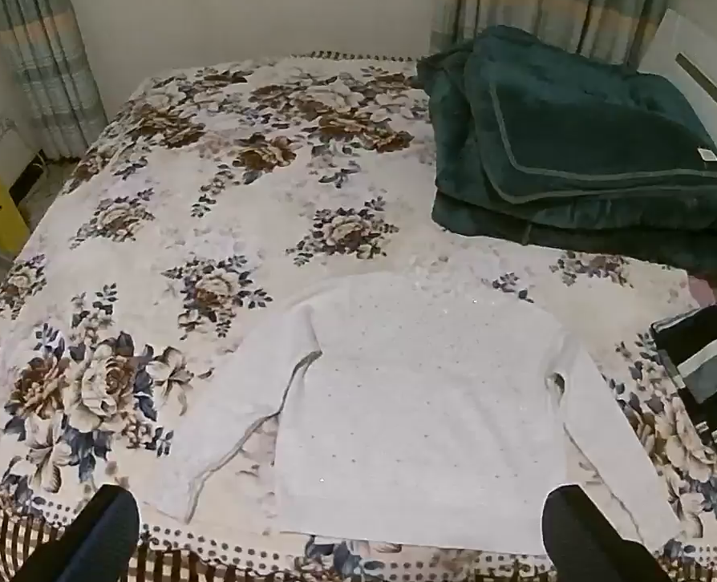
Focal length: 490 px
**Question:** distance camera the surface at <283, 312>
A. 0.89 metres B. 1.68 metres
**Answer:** A.

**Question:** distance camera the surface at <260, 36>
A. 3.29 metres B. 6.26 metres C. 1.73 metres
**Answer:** C.

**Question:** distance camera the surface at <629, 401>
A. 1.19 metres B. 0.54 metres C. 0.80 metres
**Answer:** C.

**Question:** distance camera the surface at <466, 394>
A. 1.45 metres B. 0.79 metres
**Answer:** B.

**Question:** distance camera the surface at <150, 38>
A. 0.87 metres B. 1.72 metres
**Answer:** B.

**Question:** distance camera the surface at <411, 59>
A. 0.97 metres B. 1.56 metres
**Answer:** B.

